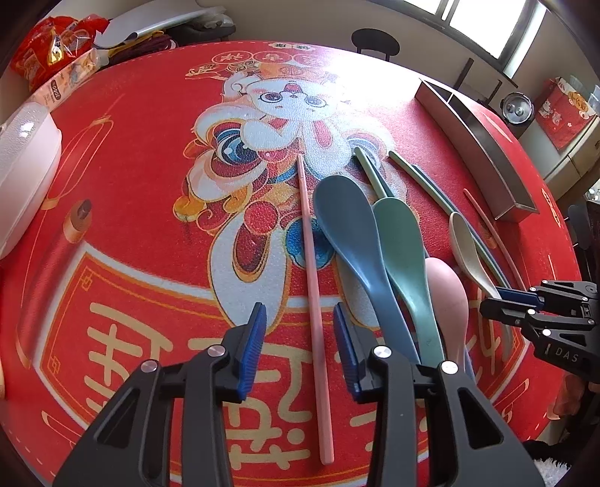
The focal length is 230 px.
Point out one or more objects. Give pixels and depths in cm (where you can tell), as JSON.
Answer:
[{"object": "pink spoon", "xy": [448, 292], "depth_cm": 13.1}, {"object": "green spoon", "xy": [399, 236], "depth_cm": 14.9}, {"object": "blue spoon", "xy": [345, 221], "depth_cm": 15.0}, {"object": "pink chopstick", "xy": [309, 244], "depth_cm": 15.1}, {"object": "white lidded container", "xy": [23, 165]}]

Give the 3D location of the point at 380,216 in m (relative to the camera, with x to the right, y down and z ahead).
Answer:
(0.057, -0.023, 0.153)

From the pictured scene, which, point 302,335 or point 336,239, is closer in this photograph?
point 302,335

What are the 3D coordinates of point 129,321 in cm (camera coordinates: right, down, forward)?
(-10.8, 4.7, 11.4)

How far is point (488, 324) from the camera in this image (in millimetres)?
147

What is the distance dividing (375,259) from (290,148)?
0.408 ft

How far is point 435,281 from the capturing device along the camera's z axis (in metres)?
0.137

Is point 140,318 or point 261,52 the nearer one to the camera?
point 140,318

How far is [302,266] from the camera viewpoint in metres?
0.148

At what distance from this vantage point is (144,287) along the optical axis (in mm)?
125

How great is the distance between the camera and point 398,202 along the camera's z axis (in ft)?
0.492

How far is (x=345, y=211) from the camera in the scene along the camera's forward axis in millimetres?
150

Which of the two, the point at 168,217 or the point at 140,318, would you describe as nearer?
the point at 140,318

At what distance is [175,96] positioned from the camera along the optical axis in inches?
8.65

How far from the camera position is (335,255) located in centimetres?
15.4

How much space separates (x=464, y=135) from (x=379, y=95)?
143 millimetres

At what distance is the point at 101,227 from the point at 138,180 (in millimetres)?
53

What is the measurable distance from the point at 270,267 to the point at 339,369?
3.00 inches
